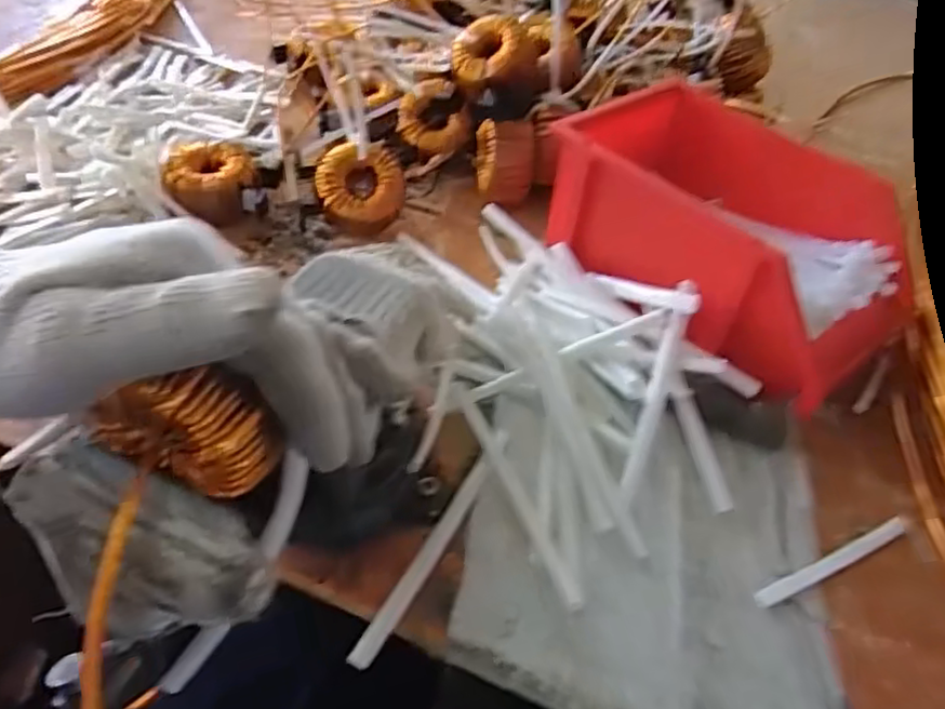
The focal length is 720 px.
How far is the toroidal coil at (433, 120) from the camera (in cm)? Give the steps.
Edge pixels: (434, 78), (434, 156)
True size ≈ 7.1 cm
Size in the image = 156 - 78 = 78 px
Depth = focal length × true size / size in the image = 720 × 7.1 / 78 = 65.5 cm
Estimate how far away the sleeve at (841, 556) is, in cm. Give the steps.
Edge pixels: (757, 604), (909, 522)
True size ≈ 9.8 cm
Size in the image = √((909 - 757)² + (604 - 522)²) = 173 px
Depth = focal length × true size / size in the image = 720 × 9.8 / 173 = 40.8 cm
